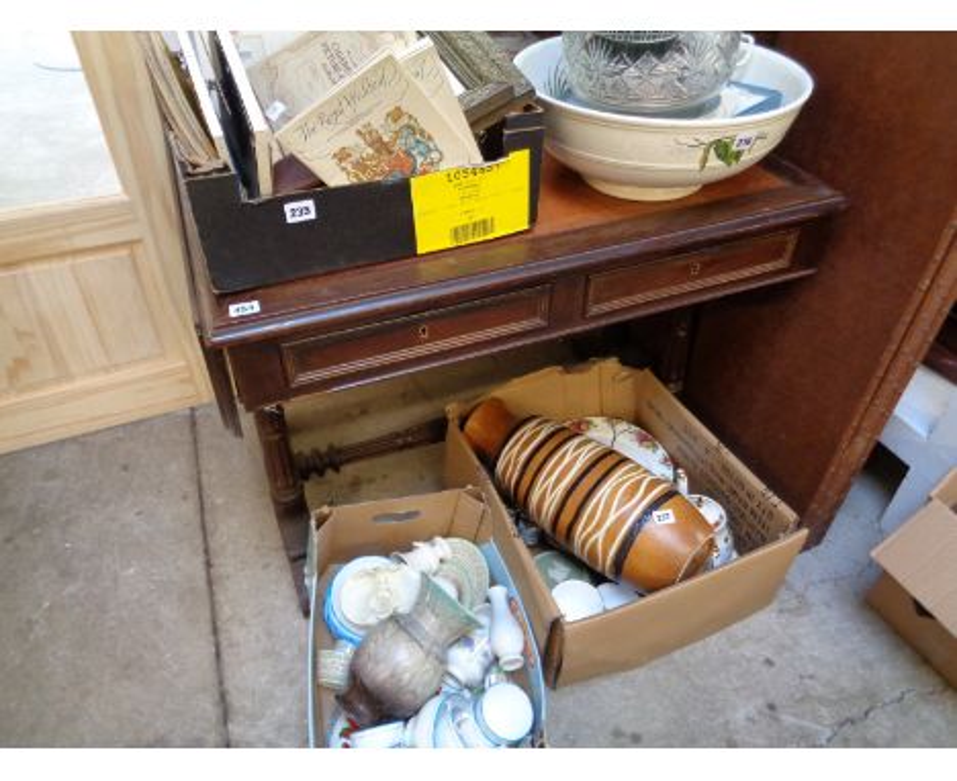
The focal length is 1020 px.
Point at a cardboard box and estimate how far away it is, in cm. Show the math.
Location: (336, 211)
Edges: (185, 215), (536, 191)
Span in pixels = √((536 − 185)² + (215 − 191)²) = 352 px
Physical span ≈ 44.6 cm
Distance = focal length × physical span / span in pixels = 1020 × 44.6 / 352 = 129.2 cm
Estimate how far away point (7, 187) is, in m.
1.769
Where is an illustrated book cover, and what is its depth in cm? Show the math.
Location: (375, 129)
Edges: (277, 133), (473, 142)
Span in pixels = √((473 − 277)² + (142 − 133)²) = 196 px
Physical span ≈ 24.4 cm
Distance = focal length × physical span / span in pixels = 1020 × 24.4 / 196 = 127.0 cm
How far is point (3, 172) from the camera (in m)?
1.769
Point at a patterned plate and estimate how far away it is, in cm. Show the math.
Location: (626, 442)
Edges: (579, 418), (673, 467)
Span in pixels = √((673 − 579)² + (467 − 418)²) = 106 px
Physical span ≈ 19.7 cm
Distance = focal length × physical span / span in pixels = 1020 × 19.7 / 106 = 189.6 cm
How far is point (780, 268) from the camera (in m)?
1.563
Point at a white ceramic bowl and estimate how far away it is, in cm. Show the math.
Location: (661, 140)
Edges: (547, 133), (790, 125)
Span in pixels = √((790 − 547)² + (133 − 125)²) = 243 px
Physical span ≈ 33.2 cm
Distance = focal length × physical span / span in pixels = 1020 × 33.2 / 243 = 139.4 cm
